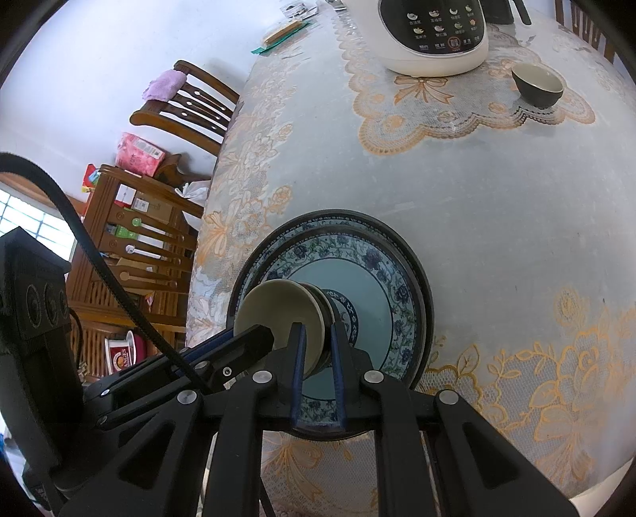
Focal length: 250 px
Of the two, the spot at <359, 364> and the spot at <380, 268>, which is closest to the camera? The spot at <359, 364>
How far away from the viewer does the spot at <151, 267> sit? 21.2 inches
What depth would a depth sensor at the camera report for the spot at <208, 270>? 11.5 inches
I'd like the distance from the camera to the spot at <452, 123>. 7.0 inches
what depth is the spot at <476, 104> at 6.6 inches
What's the depth to the spot at <444, 313>? 5.8 inches
